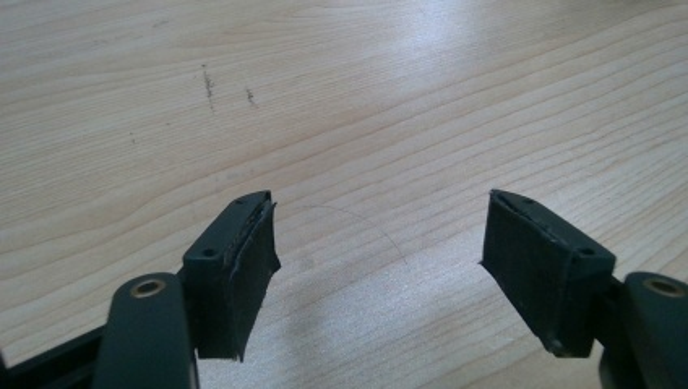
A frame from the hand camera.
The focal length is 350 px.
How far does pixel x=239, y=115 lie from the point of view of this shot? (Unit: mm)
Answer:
186 millimetres.
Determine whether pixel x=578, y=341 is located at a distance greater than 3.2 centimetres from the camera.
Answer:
Yes.
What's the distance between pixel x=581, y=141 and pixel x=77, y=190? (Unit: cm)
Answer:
24.2 centimetres.
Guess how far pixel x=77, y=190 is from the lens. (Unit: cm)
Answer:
16.7 centimetres.
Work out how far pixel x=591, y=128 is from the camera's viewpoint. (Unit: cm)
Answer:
17.0 centimetres.
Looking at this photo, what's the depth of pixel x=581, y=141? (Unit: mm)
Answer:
166 millimetres.
